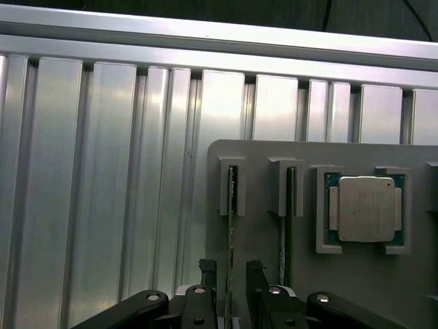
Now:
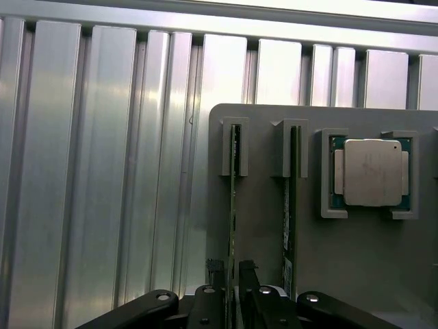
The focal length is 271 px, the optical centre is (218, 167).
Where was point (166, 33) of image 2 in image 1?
[165, 69]
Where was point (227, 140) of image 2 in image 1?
[225, 181]
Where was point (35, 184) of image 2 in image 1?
[38, 217]
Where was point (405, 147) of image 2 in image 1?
[398, 183]
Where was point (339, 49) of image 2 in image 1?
[335, 83]
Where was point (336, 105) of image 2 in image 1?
[332, 136]
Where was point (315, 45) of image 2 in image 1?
[311, 80]
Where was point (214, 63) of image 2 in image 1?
[213, 98]
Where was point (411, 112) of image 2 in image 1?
[405, 147]
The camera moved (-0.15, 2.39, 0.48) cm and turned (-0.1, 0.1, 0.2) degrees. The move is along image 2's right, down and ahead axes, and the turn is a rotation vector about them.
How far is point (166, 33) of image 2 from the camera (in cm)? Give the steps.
Same point in image 1: (165, 69)
Lens distortion: small
With the camera's turn undone = (165, 69) rotated by (0.1, -0.1, -0.2) degrees = (164, 69)
Disparity in y = 69 - 33 = 36 px
Pixels from centre = 69 - 167 = -98 px
Depth = (focal length × move down - pixels from centre × move ahead) / disparity = (271 × 2.39 - (-98) × 0.48) / 36 = (647.69 - (-47.04)) / 36 = 694.73 / 36 = 19.3 cm
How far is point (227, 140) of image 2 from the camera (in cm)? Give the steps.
Same point in image 1: (225, 181)
Lens distortion: small
With the camera's turn undone = (225, 181) rotated by (0.1, -0.1, -0.2) degrees = (225, 181)
Disparity in y = 181 - 140 = 41 px
Pixels from centre = 181 - 167 = 14 px
Depth = (focal length × move down - pixels from centre × move ahead) / disparity = (271 × 2.39 - 14 × 0.48) / 41 = (647.69 - 6.72) / 41 = 640.97 / 41 = 15.6 cm
